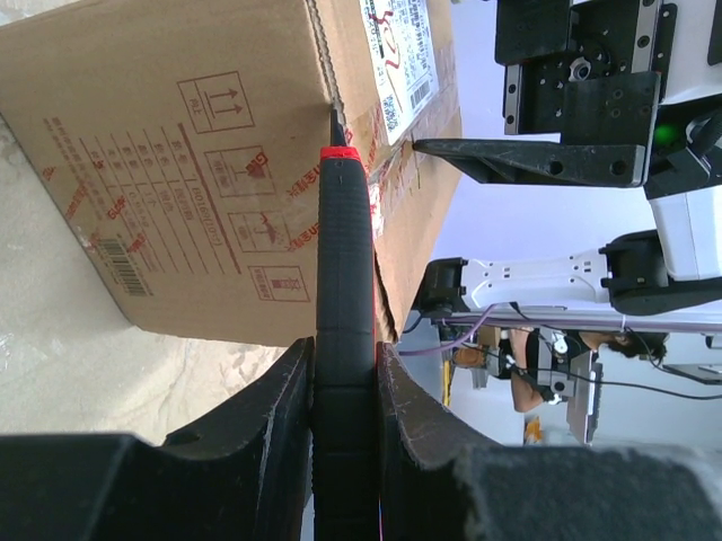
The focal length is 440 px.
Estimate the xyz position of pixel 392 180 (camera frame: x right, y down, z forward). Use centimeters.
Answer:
(1.2, -4.7, 22.0)

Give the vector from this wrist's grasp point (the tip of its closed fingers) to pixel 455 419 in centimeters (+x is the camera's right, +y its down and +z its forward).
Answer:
(2.4, 0.3, -6.7)

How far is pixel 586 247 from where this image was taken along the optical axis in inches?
35.57

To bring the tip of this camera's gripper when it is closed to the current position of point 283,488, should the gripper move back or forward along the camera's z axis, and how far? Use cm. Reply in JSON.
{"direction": "back", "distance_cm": 6.2}

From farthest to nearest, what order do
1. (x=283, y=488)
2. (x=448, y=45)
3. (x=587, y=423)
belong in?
(x=587, y=423), (x=448, y=45), (x=283, y=488)

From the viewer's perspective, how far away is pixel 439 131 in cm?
32.1

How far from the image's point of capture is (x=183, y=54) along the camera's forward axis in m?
0.172

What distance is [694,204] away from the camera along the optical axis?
15.62 inches

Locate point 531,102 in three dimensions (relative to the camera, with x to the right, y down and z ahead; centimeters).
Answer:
(11.1, -11.7, 29.7)

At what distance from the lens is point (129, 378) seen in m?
0.295

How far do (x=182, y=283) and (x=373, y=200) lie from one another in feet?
0.412

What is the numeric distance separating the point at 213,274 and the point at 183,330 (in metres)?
0.061

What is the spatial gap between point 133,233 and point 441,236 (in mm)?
812

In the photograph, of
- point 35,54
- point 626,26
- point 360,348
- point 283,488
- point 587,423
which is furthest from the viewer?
point 587,423

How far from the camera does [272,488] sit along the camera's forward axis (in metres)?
0.077

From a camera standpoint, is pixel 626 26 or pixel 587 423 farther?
pixel 587 423

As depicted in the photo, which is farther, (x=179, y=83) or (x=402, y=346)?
(x=402, y=346)

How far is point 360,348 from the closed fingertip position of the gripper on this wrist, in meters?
0.028

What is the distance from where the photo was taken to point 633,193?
0.819m

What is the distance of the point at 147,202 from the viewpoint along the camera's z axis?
0.223 m

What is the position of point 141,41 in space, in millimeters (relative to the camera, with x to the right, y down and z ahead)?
(-91, -94, 175)

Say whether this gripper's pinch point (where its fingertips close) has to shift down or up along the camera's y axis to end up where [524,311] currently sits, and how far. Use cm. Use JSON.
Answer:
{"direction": "down", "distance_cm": 6.2}

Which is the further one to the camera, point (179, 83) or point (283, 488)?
point (179, 83)

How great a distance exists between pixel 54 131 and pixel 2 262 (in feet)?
0.241

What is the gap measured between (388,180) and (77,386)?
22.2cm

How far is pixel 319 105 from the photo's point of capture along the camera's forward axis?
0.167 metres

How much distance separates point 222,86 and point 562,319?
95.4cm
